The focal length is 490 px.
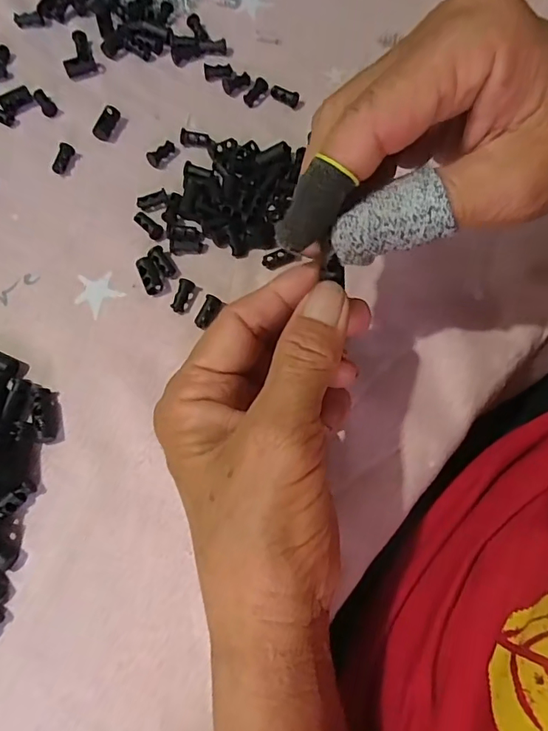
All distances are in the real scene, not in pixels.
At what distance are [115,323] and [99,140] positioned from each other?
0.11 m

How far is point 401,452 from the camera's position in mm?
224

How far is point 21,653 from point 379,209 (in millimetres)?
221

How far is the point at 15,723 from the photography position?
0.19 metres

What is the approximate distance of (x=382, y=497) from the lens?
0.22 metres

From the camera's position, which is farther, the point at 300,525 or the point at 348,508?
the point at 348,508

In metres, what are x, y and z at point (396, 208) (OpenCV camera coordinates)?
(0.041, -0.053, 0.164)

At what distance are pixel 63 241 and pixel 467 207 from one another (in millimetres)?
202

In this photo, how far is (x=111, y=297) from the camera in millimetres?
249

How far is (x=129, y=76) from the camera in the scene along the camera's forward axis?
0.963 feet

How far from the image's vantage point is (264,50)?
30.1 cm

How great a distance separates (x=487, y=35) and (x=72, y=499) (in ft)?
0.75

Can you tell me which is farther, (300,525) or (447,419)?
(447,419)

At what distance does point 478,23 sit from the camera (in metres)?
0.14

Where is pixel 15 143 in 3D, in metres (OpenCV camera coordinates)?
(-0.148, -0.127, 0.279)

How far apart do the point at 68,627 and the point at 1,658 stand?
2.7 cm

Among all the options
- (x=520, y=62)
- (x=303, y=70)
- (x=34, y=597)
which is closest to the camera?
(x=520, y=62)

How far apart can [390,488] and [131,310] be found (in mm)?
152

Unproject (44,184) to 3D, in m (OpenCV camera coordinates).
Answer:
(-0.127, -0.100, 0.271)

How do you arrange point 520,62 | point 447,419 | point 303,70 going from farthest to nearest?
point 303,70 > point 447,419 > point 520,62

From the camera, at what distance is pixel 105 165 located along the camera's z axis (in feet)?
0.91

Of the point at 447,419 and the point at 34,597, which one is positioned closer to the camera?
the point at 34,597

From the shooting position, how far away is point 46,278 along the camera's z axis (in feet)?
0.83
